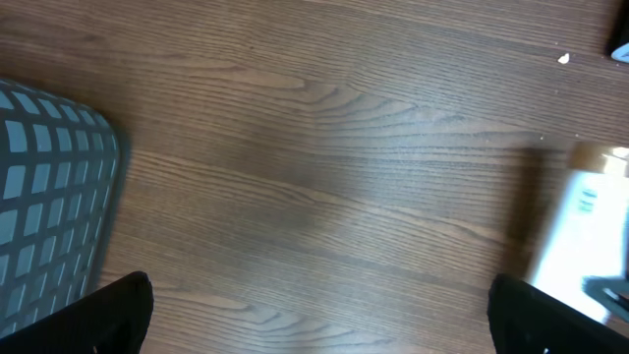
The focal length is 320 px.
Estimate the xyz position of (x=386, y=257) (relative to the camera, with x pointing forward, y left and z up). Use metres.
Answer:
(0.387, -0.085, -0.096)

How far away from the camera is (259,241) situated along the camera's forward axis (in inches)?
15.61

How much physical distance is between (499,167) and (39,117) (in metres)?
0.454

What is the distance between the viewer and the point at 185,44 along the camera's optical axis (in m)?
0.379

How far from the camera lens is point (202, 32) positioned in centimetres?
37.6

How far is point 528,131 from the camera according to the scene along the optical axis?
1.187ft

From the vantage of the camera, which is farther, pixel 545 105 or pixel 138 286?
pixel 545 105

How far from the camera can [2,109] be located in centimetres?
22.3

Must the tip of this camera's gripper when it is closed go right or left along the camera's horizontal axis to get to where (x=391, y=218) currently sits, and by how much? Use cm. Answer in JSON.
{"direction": "right", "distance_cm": 9.0}

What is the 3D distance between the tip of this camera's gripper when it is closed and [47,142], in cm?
28.2

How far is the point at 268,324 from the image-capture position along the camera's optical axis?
1.336 ft

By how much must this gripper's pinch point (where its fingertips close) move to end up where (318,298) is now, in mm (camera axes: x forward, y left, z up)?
(303, -4, -116)

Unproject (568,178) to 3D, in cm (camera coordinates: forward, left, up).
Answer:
(36.3, -28.9, 0.0)

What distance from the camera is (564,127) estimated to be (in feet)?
1.177

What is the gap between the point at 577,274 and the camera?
1.107 feet

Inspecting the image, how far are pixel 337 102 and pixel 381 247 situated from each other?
18.1cm

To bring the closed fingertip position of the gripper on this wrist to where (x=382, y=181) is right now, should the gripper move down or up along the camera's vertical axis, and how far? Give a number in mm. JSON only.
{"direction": "up", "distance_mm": 30}

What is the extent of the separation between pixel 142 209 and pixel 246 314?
187 millimetres

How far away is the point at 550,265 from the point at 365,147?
250 millimetres

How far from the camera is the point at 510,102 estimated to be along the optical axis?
1.182ft

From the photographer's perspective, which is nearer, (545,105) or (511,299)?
(511,299)

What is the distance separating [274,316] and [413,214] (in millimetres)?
216

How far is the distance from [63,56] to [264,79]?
0.255m

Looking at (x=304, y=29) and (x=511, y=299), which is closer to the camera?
(x=511, y=299)

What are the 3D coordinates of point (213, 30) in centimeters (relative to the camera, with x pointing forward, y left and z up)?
(37.5, 12.2, 17.4)
